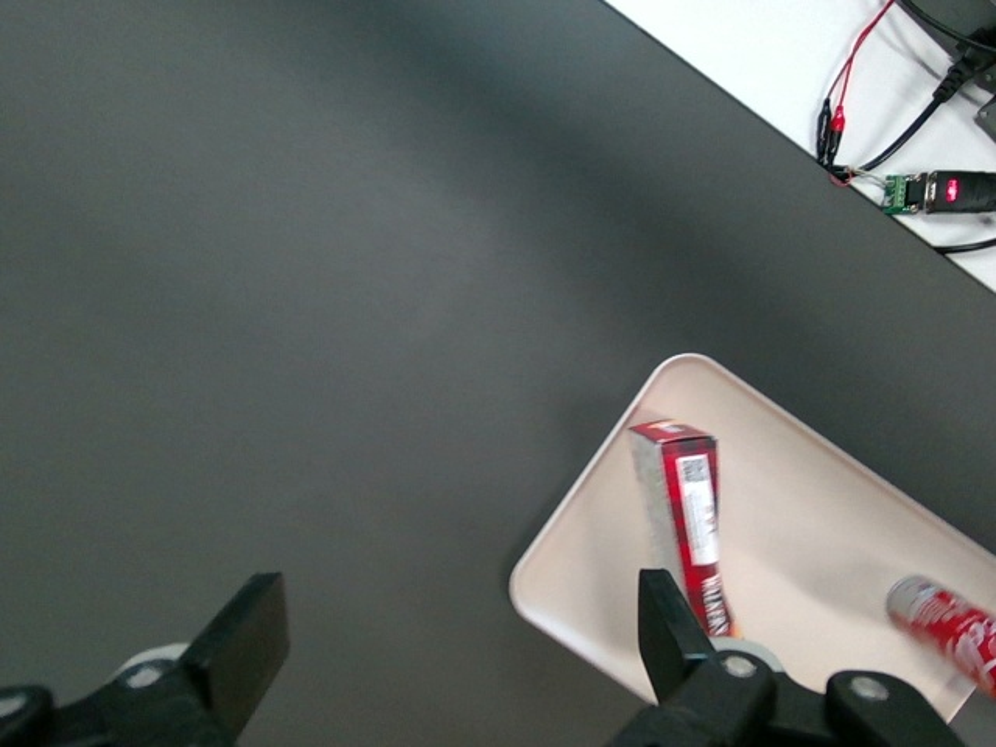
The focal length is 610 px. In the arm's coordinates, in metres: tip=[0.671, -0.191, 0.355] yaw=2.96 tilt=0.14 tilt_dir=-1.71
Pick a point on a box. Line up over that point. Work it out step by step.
Box: at (685, 522)
Where the gripper would land: (489, 432)
Error right in the image ≈ 0.132 m
Error up in the image ≈ -0.048 m
Image right, in the arm's axes = (cos(yaw), sin(yaw)) = (cos(2.96), sin(2.96)) = (-0.984, 0.181)
Image up, in the arm's axes = (-sin(yaw), cos(yaw)) = (-0.181, -0.984)
Move = error right × image right + error up × image up = 0.132 × (-0.984, 0.181) + (-0.048) × (-0.181, -0.984) = (-0.121, 0.071) m
Goal = tip + move = (0.671, -0.191) + (-0.121, 0.071) = (0.550, -0.120) m
Length of the move = √((-0.121)² + 0.071²) = 0.140 m
Already lined up (within 0.02 m)? 0.140 ≥ 0.02, so no
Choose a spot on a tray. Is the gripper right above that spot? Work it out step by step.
Tray: at (810, 514)
Where the gripper would land: (489, 432)
Error right in the image ≈ 0.271 m
Error up in the image ≈ -0.072 m
Image right, in the arm's axes = (cos(yaw), sin(yaw)) = (cos(2.96), sin(2.96)) = (-0.984, 0.181)
Image up, in the arm's axes = (-sin(yaw), cos(yaw)) = (-0.181, -0.984)
Move = error right × image right + error up × image up = 0.271 × (-0.984, 0.181) + (-0.072) × (-0.181, -0.984) = (-0.254, 0.120) m
Goal = tip + move = (0.671, -0.191) + (-0.254, 0.120) = (0.417, -0.071) m
Length of the move = √((-0.254)² + 0.120²) = 0.281 m
Lined up (within 0.02 m)? 0.281 ≥ 0.02, so no
